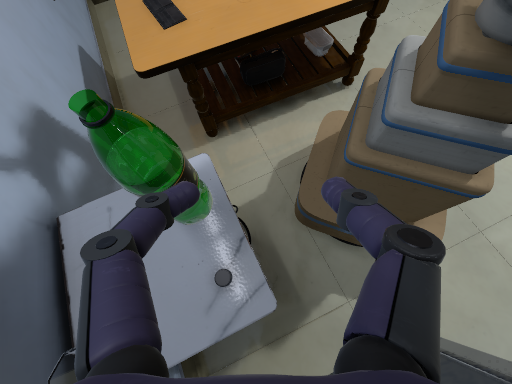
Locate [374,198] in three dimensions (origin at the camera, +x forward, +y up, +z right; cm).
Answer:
(10.8, -0.3, 5.9)

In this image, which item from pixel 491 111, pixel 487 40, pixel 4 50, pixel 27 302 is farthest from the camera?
pixel 4 50

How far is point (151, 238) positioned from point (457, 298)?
115.9 centimetres

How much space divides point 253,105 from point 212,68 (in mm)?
343

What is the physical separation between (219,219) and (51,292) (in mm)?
344

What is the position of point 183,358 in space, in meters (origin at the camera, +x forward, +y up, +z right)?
(0.372, -0.284, -0.124)

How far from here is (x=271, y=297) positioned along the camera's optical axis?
1.306 feet

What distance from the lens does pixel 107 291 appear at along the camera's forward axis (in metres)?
0.065

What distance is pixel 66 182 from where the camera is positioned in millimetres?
584

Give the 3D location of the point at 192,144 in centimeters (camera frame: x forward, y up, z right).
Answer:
(116.6, 25.4, -34.0)

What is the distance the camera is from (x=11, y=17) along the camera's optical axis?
663mm

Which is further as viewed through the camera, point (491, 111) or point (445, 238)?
point (445, 238)

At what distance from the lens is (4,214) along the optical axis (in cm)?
39.6

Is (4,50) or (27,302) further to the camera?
(4,50)

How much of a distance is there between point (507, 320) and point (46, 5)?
7.242 ft

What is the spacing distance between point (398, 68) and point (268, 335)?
0.923 metres

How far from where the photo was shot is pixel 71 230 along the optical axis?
1.545 ft

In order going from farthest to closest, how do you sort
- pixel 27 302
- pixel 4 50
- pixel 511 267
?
pixel 511 267, pixel 4 50, pixel 27 302

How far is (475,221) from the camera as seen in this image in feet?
3.047

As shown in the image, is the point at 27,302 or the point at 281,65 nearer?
the point at 27,302

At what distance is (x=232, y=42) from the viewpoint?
0.750m

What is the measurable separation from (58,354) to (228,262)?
33.0 cm

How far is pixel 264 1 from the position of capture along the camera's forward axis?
81.7 cm
